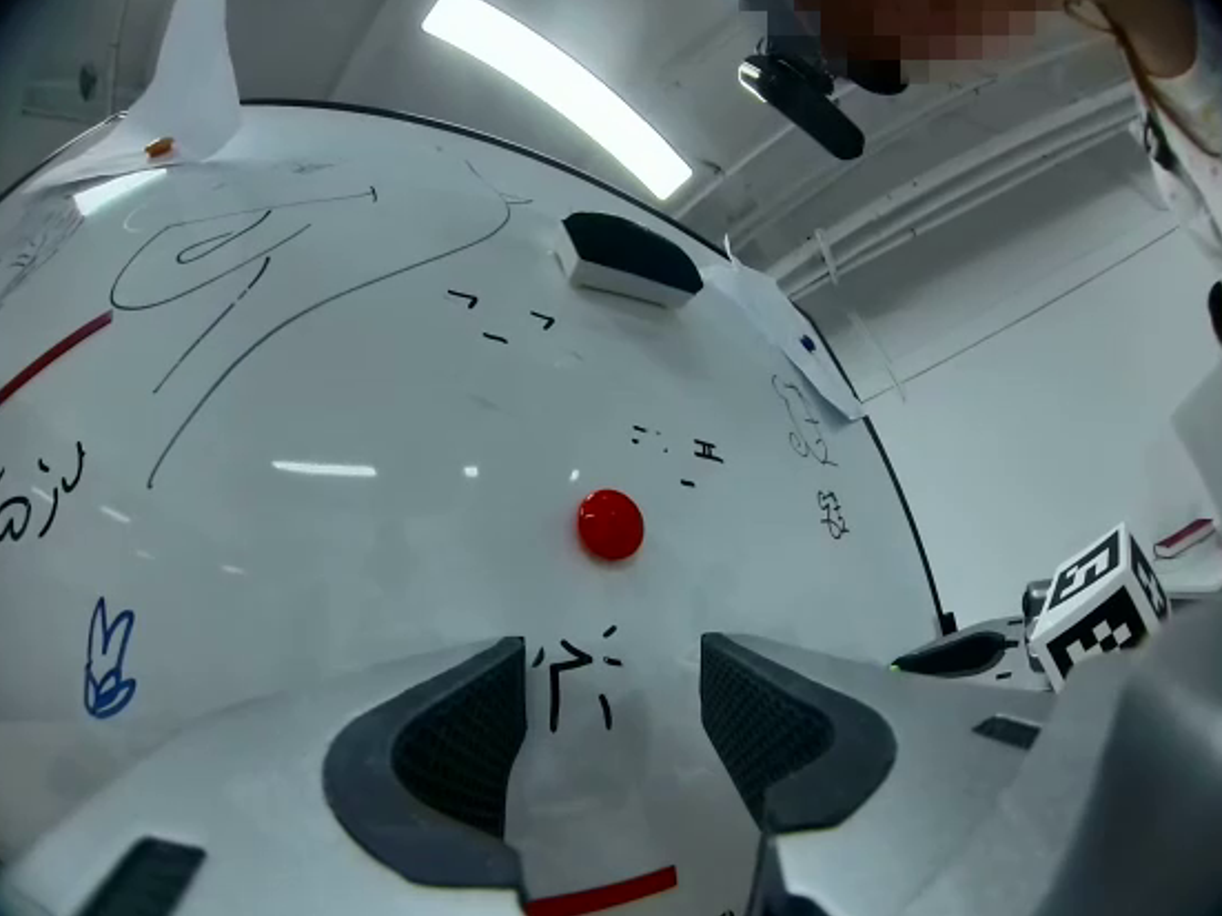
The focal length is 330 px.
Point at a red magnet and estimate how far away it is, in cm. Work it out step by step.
Pixel: (611, 528)
Edges: (603, 492), (615, 562)
Size in pixels = sqrt((615 - 603)^2 + (562 - 492)^2) = 71 px
True size: about 2.9 cm
Distance = focal length * true size / size in pixels = 330 * 2.9 / 71 = 13.5 cm
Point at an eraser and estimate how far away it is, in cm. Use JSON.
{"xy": [628, 256], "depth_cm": 21.0}
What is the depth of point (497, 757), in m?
0.069
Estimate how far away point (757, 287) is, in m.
0.453
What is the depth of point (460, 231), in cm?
18.1
